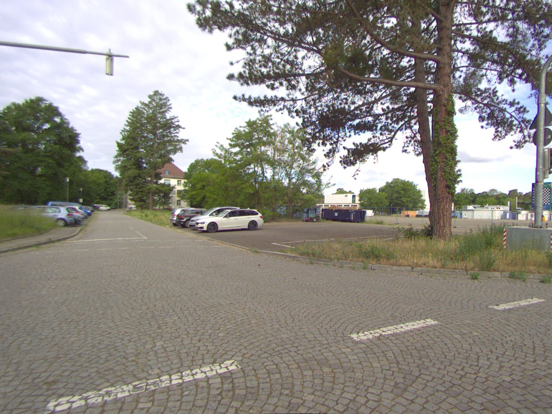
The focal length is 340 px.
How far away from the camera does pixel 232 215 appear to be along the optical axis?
22682 millimetres

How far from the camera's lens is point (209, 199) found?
105ft

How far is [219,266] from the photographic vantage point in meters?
8.80

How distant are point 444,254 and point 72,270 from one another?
394 inches

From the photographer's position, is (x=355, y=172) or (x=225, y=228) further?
(x=225, y=228)

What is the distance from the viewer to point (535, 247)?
9.01m

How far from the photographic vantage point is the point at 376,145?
57.1ft

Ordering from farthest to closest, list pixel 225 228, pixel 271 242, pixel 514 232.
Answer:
1. pixel 225 228
2. pixel 271 242
3. pixel 514 232

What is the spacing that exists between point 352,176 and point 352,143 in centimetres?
188

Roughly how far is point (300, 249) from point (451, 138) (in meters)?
7.18

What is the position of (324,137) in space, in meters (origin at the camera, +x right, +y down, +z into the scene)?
(2.63, -3.56, 18.11)

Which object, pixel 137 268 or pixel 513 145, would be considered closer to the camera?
pixel 137 268

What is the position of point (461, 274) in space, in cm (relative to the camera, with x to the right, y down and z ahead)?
(456, 159, 803)

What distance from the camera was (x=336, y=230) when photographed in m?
20.1

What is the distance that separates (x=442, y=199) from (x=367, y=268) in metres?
5.59

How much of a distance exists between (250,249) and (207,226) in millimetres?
9987

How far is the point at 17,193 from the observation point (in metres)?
82.2

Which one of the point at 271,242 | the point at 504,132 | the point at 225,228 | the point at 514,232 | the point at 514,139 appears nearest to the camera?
the point at 514,232

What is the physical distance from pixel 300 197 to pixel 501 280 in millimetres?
29209

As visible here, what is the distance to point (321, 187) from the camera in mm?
36174

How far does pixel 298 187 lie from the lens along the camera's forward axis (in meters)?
37.4

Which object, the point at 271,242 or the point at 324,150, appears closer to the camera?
the point at 271,242

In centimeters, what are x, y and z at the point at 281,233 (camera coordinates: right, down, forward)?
(35, 141, 1925)
